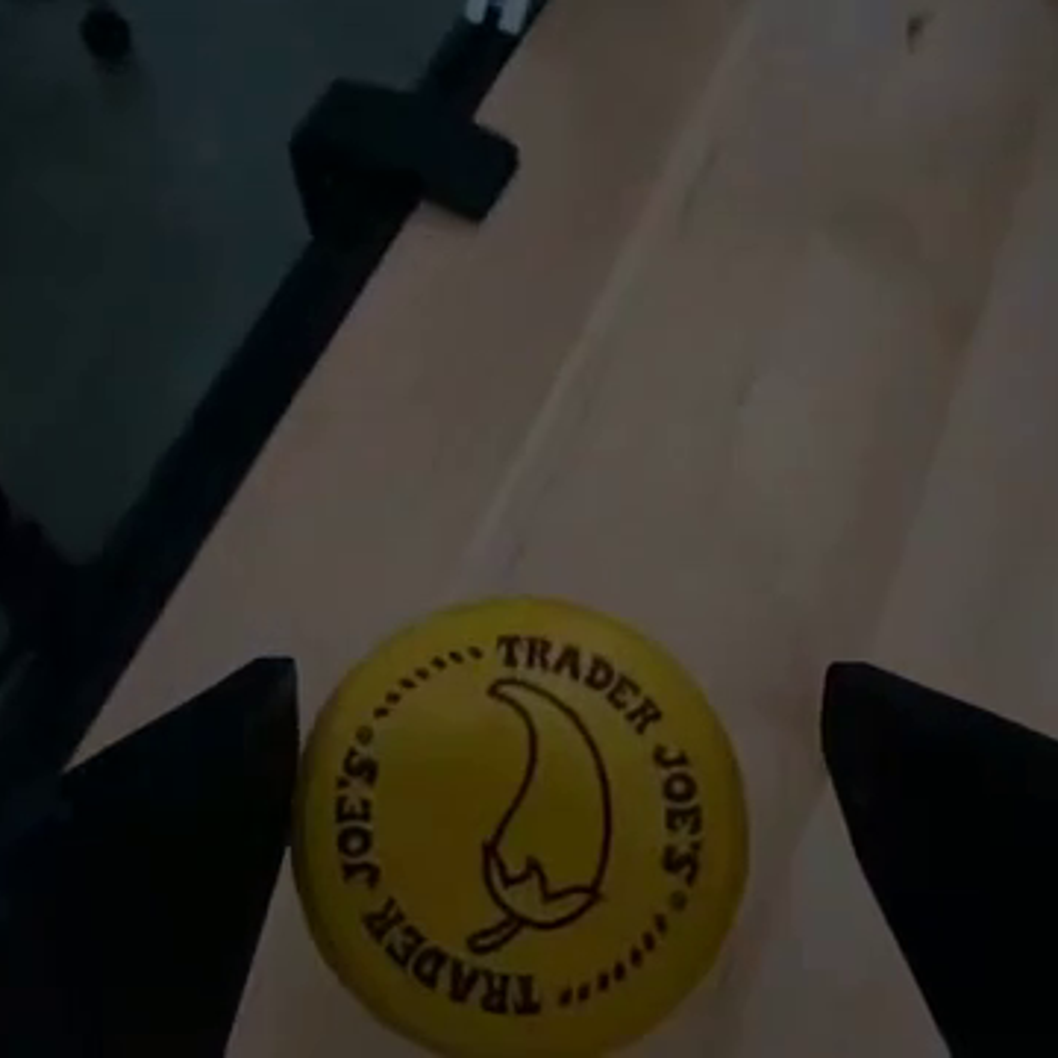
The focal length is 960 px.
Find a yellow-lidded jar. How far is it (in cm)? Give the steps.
Location: (518, 818)
Opposite edges: (295, 827), (747, 827)
Size in pixels = 747 - 295 = 452 px
Actual size ≈ 4.2 cm
Depth = focal length · actual size / size in pixels = 960 · 4.2 / 452 = 8.9 cm
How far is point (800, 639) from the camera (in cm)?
21.7
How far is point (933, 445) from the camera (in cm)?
23.5
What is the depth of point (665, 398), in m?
0.242
